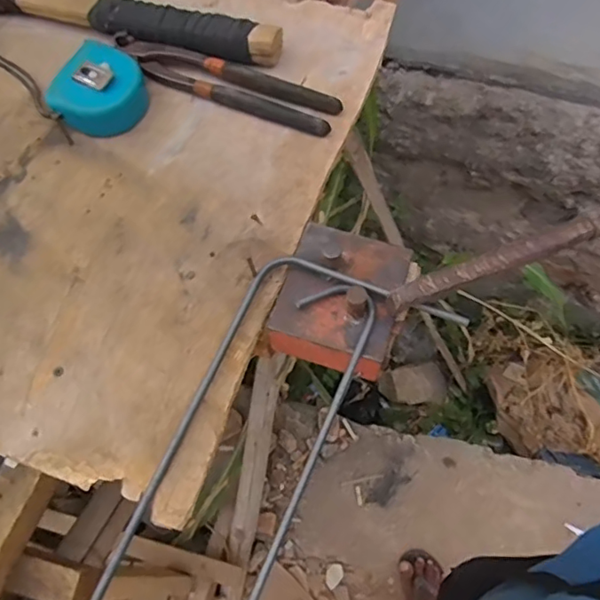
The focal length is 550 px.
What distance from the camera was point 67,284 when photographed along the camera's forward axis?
17.20 inches

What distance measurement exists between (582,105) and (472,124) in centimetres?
24.1

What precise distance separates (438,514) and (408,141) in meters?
0.901

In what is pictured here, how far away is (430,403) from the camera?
1799 mm

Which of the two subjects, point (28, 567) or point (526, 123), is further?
point (526, 123)

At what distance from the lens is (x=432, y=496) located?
129.5cm

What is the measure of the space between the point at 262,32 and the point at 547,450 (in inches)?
59.33

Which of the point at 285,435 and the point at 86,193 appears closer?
the point at 86,193

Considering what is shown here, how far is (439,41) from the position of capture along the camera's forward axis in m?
1.187

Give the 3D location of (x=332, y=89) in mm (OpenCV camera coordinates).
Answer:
(30, -195, 505)

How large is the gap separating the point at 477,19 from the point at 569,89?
27.4 centimetres

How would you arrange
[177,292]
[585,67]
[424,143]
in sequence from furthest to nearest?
[424,143] → [585,67] → [177,292]

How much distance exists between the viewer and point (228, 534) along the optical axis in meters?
1.209

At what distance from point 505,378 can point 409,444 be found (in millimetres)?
644

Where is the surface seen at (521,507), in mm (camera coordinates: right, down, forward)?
(513, 481, 1267)

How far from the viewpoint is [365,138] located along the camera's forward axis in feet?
4.457

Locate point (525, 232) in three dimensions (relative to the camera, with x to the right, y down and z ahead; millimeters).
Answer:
(639, -193, 1552)

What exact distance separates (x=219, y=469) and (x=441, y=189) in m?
0.936

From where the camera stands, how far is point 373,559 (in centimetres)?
123.6

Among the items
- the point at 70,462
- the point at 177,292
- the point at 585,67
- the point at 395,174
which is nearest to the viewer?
the point at 70,462

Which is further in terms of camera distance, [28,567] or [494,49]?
[494,49]

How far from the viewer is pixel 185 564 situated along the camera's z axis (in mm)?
1125

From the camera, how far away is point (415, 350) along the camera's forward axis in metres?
1.931
